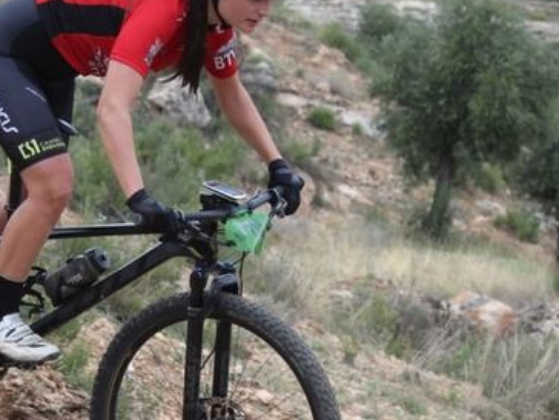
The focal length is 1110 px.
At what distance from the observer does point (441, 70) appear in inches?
910

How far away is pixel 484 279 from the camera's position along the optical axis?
46.9 ft

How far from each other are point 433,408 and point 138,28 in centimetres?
449

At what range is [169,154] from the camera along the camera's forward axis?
559 inches

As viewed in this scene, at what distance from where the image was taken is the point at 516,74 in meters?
22.6

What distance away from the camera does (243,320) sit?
3681 millimetres

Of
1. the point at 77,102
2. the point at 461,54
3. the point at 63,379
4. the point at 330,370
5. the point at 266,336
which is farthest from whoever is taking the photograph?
the point at 461,54

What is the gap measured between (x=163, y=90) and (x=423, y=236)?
5.57 meters

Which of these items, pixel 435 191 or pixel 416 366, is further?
pixel 435 191

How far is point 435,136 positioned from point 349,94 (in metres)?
5.10

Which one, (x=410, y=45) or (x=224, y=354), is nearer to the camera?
(x=224, y=354)

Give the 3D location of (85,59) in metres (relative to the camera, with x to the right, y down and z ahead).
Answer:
(-0.70, -0.54, 3.98)

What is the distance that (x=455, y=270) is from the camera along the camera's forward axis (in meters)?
14.7

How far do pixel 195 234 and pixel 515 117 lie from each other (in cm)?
1949

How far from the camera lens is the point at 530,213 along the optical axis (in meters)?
25.0

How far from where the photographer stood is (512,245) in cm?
2352

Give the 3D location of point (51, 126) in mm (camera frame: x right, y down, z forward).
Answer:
(-778, -283, 3778)

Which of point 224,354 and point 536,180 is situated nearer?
point 224,354

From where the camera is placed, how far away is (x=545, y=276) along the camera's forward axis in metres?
16.7

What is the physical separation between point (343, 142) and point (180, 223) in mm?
22172

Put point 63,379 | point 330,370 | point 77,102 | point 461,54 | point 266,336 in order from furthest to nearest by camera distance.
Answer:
point 461,54
point 77,102
point 330,370
point 63,379
point 266,336

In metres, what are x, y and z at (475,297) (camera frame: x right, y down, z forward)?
(2.15, 0.97, 12.37)

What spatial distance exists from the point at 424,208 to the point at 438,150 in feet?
4.21
